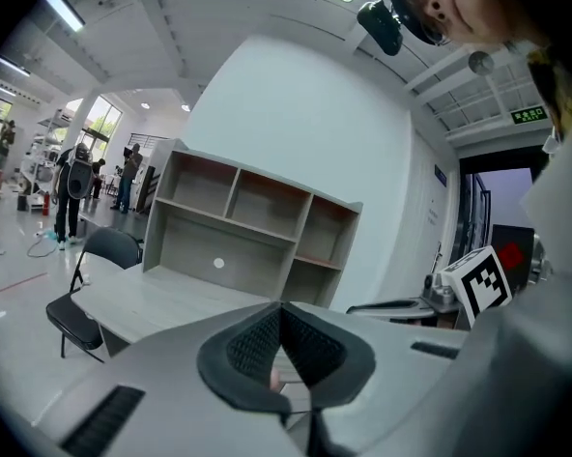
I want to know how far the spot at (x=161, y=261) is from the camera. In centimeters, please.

59.4

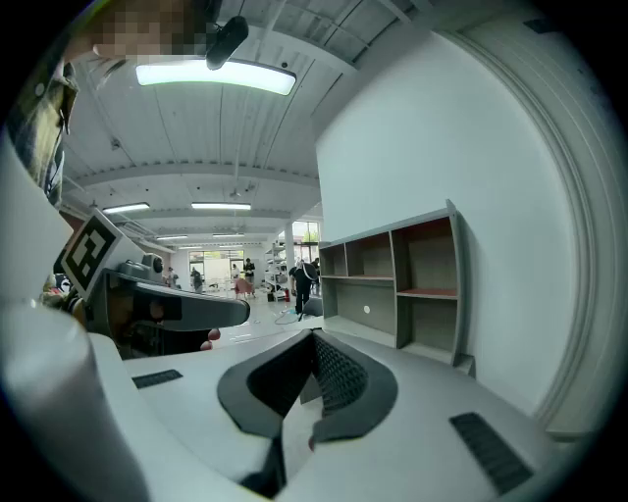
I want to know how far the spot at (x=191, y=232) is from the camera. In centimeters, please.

364.3

